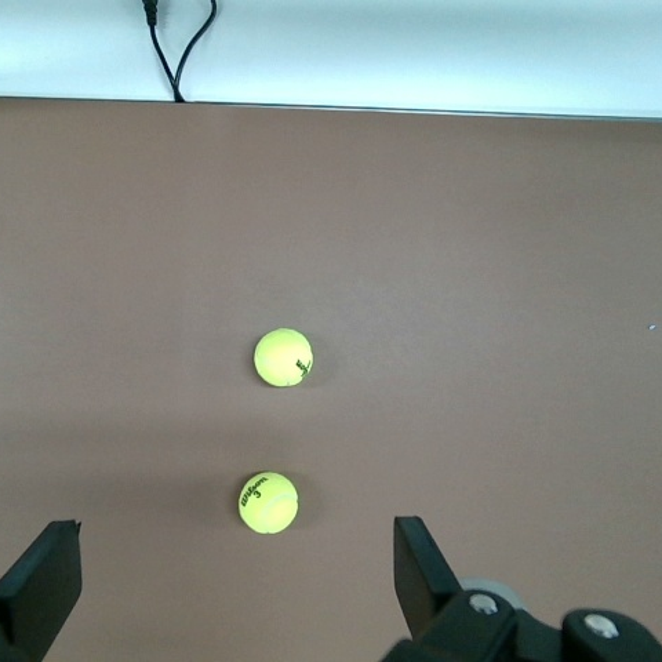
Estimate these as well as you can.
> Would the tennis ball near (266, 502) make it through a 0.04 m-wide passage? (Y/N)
N
